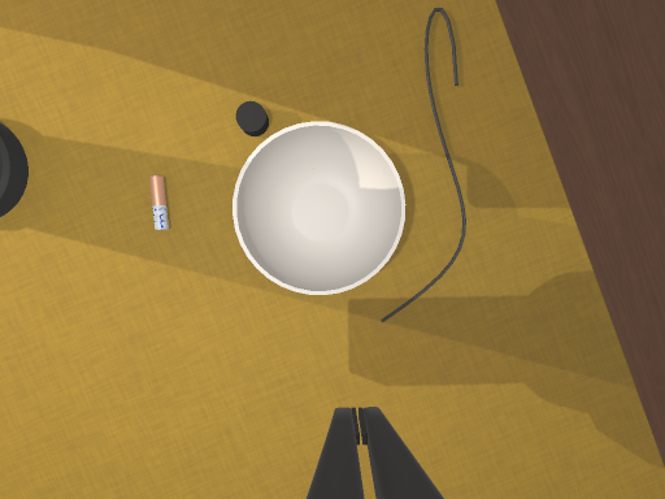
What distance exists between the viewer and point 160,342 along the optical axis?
0.297 metres

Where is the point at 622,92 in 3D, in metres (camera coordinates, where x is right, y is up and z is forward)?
(0.857, 0.462, 1.010)

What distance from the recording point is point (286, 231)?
28.9cm

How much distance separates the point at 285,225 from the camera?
289 mm

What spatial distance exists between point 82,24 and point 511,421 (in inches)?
19.72

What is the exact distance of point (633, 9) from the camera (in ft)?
3.273

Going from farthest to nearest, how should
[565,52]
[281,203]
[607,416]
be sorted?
[565,52]
[607,416]
[281,203]

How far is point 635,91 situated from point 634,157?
19.3 centimetres

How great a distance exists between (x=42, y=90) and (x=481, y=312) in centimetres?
41.7

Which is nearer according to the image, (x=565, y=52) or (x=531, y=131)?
(x=531, y=131)

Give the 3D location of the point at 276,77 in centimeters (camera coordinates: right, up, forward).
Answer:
(-4.7, 14.5, 28.7)

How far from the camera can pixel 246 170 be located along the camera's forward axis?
0.807 feet

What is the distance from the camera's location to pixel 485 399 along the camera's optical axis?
12.01 inches

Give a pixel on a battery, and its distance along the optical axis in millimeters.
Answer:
[159,203], 281 millimeters

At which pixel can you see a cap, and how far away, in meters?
(252,118), 0.274 meters

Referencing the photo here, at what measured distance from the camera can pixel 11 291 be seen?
0.959 feet

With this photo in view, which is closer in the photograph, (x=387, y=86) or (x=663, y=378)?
(x=387, y=86)

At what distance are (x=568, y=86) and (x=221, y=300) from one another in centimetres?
118.4

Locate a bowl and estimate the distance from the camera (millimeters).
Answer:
[318, 208], 290 millimeters

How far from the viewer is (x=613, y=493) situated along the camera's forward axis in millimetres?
312
